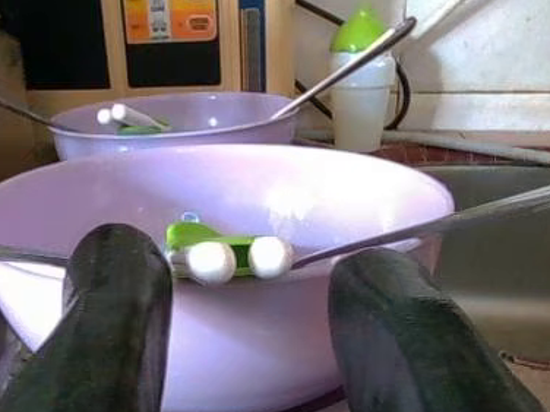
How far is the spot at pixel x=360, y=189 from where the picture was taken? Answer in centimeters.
22.5 cm.
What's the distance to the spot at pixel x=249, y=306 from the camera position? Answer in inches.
About 5.2 in from the camera.
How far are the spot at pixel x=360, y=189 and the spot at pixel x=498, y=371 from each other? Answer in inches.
Just about 6.3 in.
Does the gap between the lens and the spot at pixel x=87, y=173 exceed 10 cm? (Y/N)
Y.
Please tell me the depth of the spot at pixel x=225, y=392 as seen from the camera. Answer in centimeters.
I'd say 13.5 cm.
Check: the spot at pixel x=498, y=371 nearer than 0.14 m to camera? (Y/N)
Y.
